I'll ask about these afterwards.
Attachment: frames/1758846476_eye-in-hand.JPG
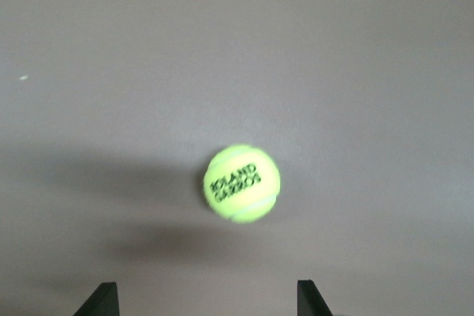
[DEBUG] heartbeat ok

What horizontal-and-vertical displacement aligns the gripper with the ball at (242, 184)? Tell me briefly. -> Needs 2.3 cm right and 4.4 cm up to point at the ball at (242, 184).
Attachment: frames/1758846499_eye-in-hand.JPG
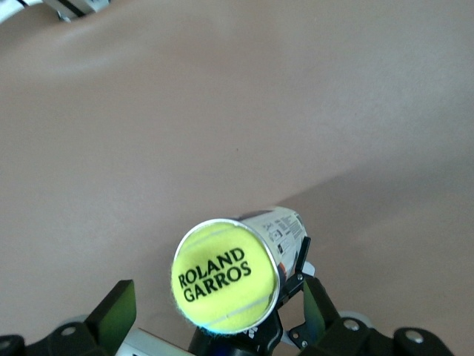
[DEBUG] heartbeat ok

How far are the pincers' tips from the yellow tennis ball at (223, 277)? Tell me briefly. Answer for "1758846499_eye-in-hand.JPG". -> approx 0.9 cm
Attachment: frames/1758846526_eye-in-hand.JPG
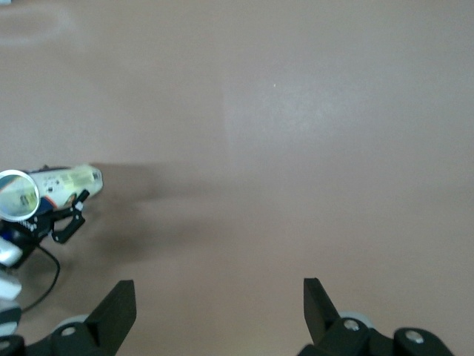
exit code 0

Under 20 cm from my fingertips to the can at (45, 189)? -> nope
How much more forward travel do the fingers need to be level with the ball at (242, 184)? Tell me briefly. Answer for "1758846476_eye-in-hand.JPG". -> 9.3 cm along the approach axis.
